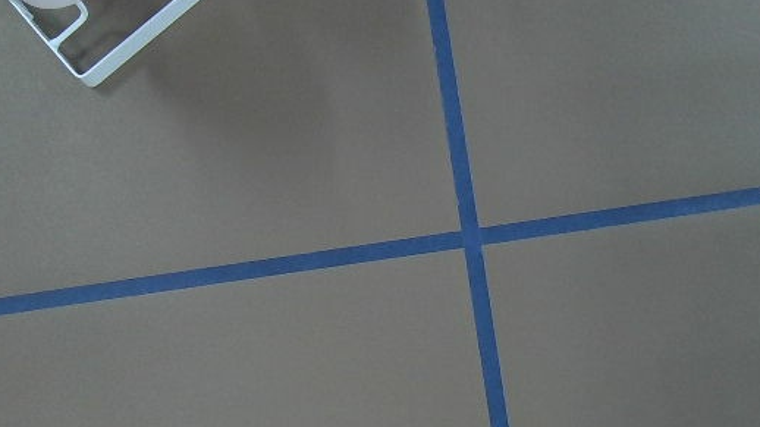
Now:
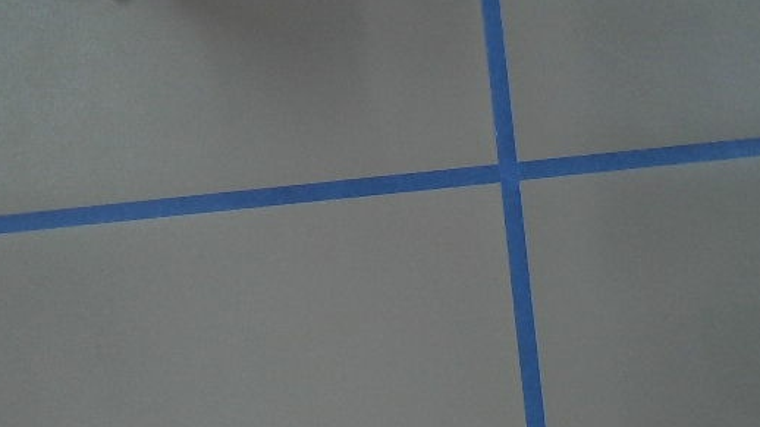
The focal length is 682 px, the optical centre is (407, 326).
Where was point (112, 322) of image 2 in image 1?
[104, 393]
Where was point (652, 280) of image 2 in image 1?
[611, 334]
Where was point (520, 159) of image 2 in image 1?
[481, 225]
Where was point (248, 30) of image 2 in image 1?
[223, 116]
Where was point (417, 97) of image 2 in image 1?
[382, 171]
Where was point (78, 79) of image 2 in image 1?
[67, 168]
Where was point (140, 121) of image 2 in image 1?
[125, 204]
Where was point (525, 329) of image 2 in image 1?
[494, 385]
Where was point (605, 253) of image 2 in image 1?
[565, 310]
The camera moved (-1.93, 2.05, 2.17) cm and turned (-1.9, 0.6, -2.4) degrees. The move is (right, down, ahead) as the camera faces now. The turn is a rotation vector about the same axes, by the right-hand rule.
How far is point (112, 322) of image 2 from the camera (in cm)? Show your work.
Match in image 1: (104, 393)
Lens distortion: small
With the camera's turn undone = (104, 393) rotated by (1.9, -0.6, 2.4) degrees = (94, 358)
Shift in y = 358 - 322 = 36 px
Pixels from centre = 358 - 326 = 32 px
Depth = (focal length × move down - pixels from centre × move ahead) / shift = (682 × 2.05 - 32 × 2.17) / 36 = (1398.1 - 69.44) / 36 = 1328.66 / 36 = 36.9 cm
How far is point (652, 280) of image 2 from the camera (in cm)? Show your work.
Match in image 1: (611, 334)
Lens distortion: small
With the camera's turn undone = (611, 334) rotated by (1.9, -0.6, 2.4) degrees = (603, 320)
Shift in x = 603 - 652 = -49 px
Pixels from centre = 603 - 407 = 196 px
Depth = (focal length × move right - pixels from centre × move ahead) / shift = (682 × (-1.93) - 196 × 2.17) / (-49) = (-1316.26 - 425.32) / (-49) = -1741.58 / (-49) = 35.5 cm
